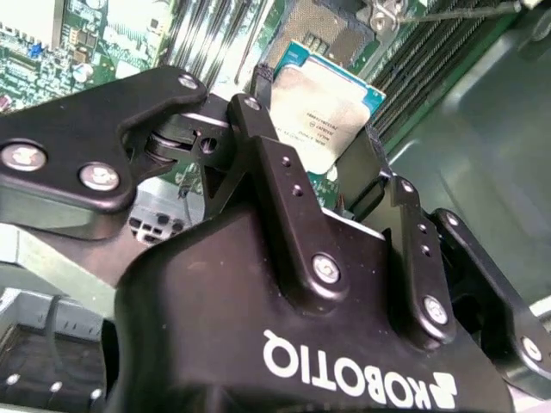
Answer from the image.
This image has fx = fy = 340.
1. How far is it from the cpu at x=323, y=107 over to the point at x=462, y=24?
Somewhere around 12.8 cm.
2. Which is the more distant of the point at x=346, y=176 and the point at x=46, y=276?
Farther: the point at x=346, y=176
